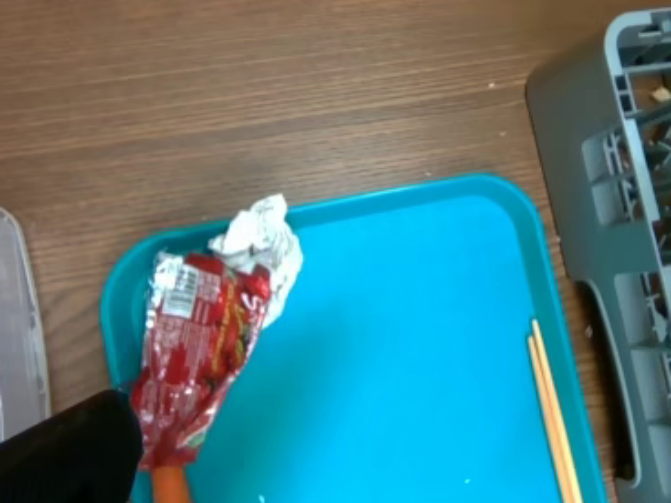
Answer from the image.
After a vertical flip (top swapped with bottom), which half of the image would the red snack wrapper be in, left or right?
left
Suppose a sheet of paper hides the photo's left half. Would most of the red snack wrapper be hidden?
yes
